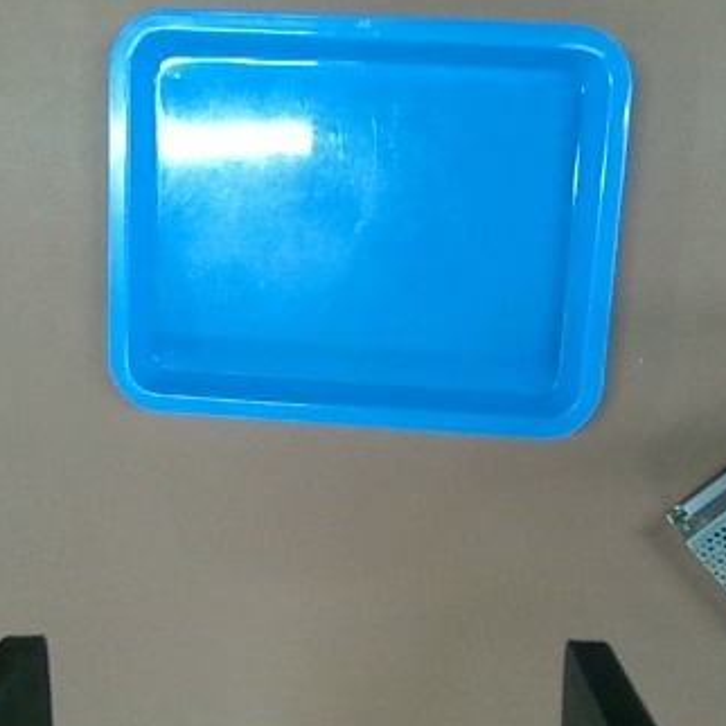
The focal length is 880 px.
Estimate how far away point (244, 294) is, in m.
0.61
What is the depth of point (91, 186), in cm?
60.3
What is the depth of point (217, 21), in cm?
55.0
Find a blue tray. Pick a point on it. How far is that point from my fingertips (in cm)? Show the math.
Where the fingertips would meet: pixel (306, 689), depth ≈ 16.4 cm
Blue tray: pixel (366, 208), depth ≈ 59.4 cm
Ahead = object depth − fingertip depth = 59.4 − 16.4 = 43.0 cm
Right of the fingertips ≈ 1.4 cm
Down from the fingertips ≈ -16.4 cm
Straight-line distance = √(ahead² + right² + down²) = √(43.0² + 1.4² + (-16.4)²) = 46.0 cm
